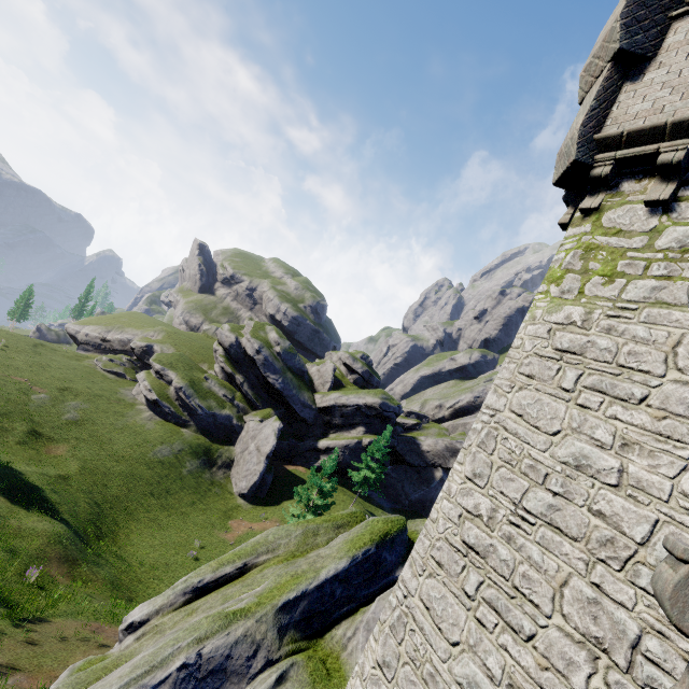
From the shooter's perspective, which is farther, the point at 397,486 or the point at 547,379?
the point at 397,486

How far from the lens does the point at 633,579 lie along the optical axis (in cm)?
422

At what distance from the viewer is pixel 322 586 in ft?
27.8

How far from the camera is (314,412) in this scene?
47812 mm

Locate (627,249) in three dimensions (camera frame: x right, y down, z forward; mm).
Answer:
(4666, -1573, 5688)

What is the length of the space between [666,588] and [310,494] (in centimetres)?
2776

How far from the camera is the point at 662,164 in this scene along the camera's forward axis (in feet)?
18.1

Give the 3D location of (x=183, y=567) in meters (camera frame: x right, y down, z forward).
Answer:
(-12.15, 16.86, 26.00)

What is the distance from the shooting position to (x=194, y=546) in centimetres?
2867

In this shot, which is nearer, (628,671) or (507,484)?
(628,671)

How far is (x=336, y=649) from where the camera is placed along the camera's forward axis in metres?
7.96

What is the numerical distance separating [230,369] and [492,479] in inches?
1823

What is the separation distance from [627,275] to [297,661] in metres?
9.86

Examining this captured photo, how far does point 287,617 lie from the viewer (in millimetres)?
7910

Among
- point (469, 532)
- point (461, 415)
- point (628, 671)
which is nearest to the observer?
point (628, 671)

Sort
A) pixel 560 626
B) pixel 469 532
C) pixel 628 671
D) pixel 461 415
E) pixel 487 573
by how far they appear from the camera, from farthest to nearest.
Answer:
pixel 461 415, pixel 469 532, pixel 487 573, pixel 560 626, pixel 628 671

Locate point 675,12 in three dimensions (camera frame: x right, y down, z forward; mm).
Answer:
(5905, -5924, 6145)

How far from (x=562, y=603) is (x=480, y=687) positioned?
5.74ft

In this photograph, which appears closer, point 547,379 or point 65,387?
point 547,379

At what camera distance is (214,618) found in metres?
7.73

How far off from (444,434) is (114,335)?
53574 mm

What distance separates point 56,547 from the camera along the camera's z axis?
20.6m

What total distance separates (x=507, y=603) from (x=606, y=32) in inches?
408
